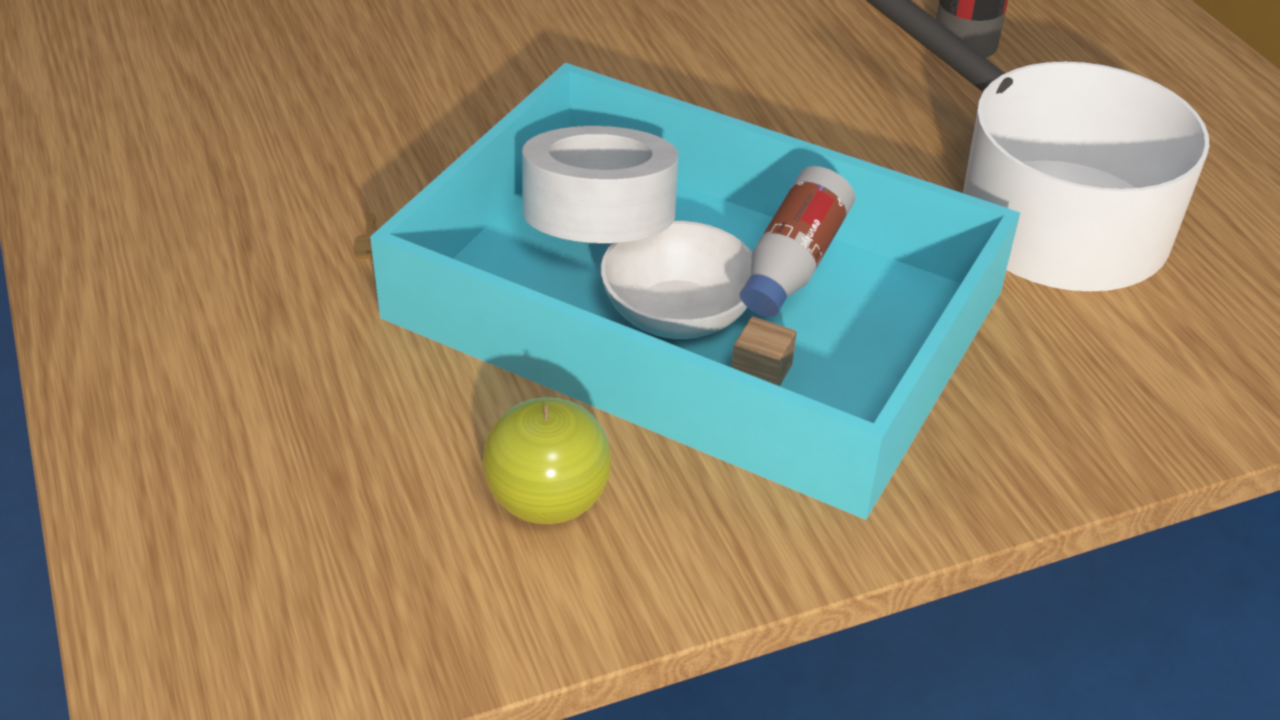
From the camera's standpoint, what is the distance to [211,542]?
3.092 ft

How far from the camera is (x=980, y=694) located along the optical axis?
1972mm

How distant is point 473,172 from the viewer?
1.127 m

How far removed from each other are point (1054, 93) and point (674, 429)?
452mm

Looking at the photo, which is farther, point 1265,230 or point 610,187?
point 1265,230

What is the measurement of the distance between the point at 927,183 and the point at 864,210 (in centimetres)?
5.6

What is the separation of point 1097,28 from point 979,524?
0.649 m

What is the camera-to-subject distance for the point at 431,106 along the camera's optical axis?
1.299 m

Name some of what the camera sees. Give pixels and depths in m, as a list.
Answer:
- pot (1078, 146): 1.245 m
- cube (764, 350): 1.030 m

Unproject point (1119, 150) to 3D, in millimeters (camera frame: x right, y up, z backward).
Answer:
(388, 169, -1229)

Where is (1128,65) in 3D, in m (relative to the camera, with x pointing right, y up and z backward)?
(0.442, 0.267, -1.376)

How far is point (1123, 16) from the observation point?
144.0cm

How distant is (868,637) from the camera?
2034mm

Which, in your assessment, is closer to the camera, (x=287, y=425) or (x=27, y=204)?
(x=287, y=425)

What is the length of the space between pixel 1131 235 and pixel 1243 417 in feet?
0.507

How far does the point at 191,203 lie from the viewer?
3.909 feet

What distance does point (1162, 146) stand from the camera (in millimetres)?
1194

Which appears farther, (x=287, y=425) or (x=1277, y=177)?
(x=1277, y=177)
